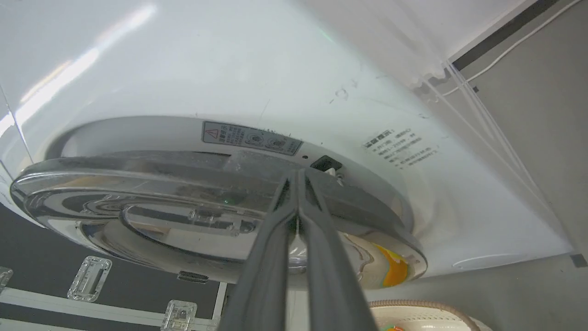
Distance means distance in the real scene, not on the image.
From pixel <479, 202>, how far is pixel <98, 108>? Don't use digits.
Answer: three hundred seven millimetres
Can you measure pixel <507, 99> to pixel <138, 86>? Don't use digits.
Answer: seven hundred forty-five millimetres
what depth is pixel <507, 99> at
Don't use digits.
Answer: five hundred thirty-two millimetres
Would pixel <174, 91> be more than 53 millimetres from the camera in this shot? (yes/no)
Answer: yes
